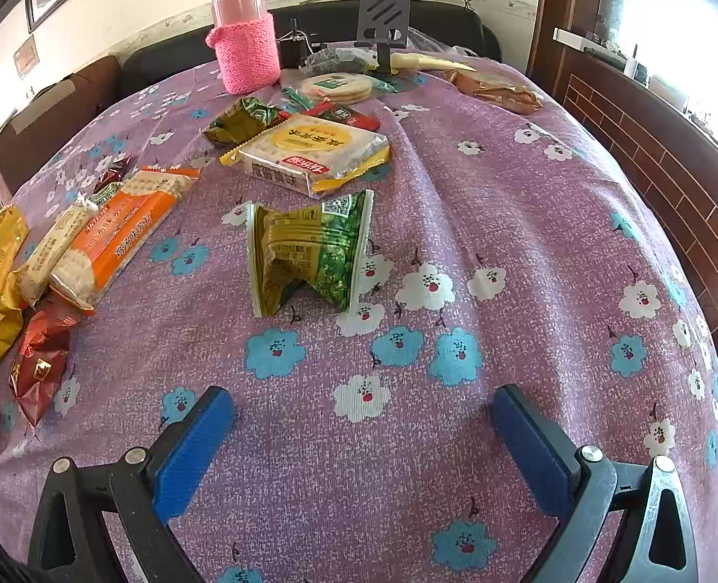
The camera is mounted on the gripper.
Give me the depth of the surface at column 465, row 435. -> The camera is 0.099 m from the surface at column 465, row 435.
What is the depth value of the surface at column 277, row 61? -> Roughly 0.311 m from the viewpoint.
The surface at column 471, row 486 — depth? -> Approximately 0.088 m.
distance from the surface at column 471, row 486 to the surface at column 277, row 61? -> About 0.453 m apart.
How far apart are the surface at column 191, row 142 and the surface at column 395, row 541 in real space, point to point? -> Somewhere around 0.324 m.
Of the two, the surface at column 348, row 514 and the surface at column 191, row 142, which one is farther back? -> Probably the surface at column 191, row 142.
